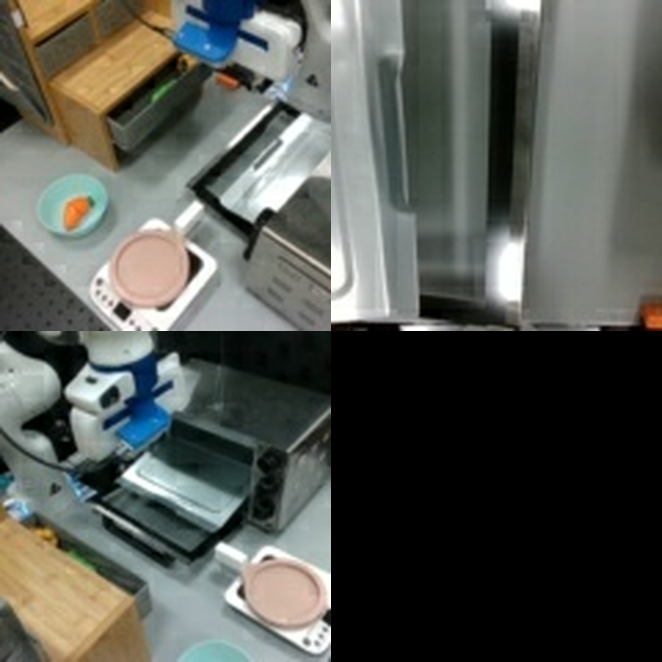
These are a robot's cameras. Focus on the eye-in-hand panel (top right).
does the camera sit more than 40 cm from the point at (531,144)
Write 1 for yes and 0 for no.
0

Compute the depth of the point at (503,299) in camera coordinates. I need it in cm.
33.2 cm

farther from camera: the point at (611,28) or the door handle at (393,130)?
the point at (611,28)

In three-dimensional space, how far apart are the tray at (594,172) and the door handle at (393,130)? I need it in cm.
15.7 cm

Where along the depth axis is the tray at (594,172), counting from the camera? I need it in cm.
32.2 cm

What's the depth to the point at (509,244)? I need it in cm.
30.8 cm

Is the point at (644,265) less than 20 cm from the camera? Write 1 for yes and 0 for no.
0

